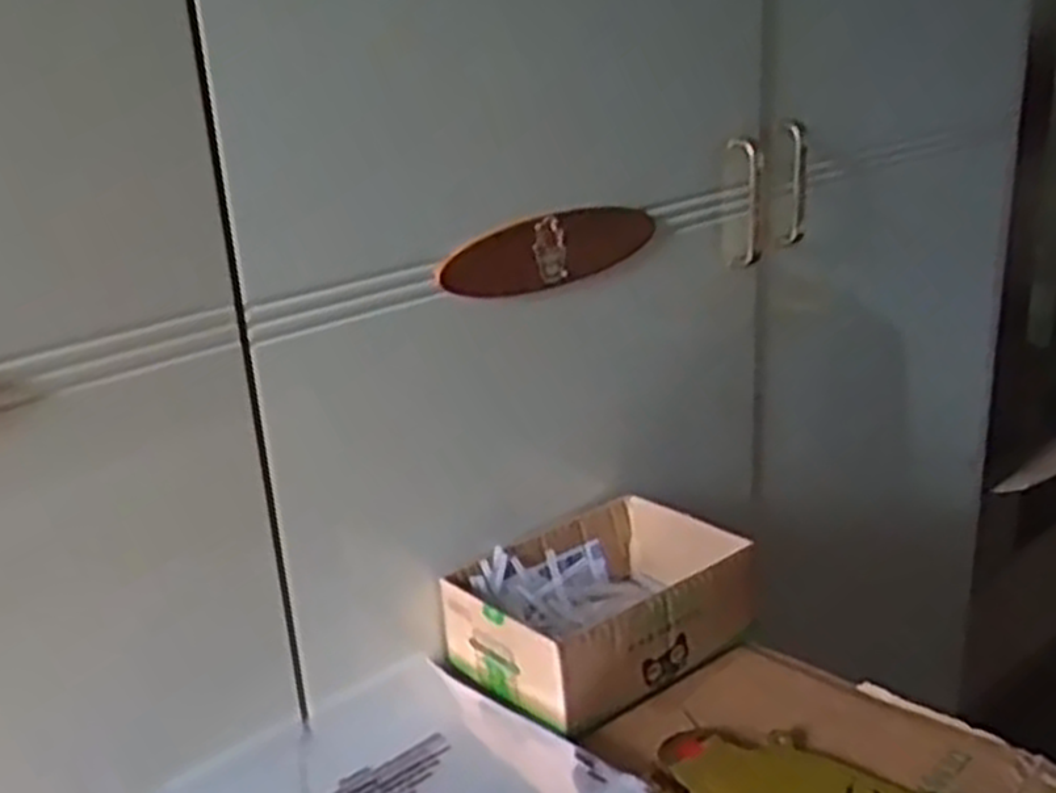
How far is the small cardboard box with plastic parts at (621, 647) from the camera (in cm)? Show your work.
Endpoints: (464, 675), (748, 538)
Actual size ≈ 21.6 cm
Size in the image = √((748 - 464)² + (675 - 538)²) = 315 px
Focal length ≈ 1040 px
Distance from the camera = focal length × actual size / size in the image = 1040 × 21.6 / 315 = 71.3 cm
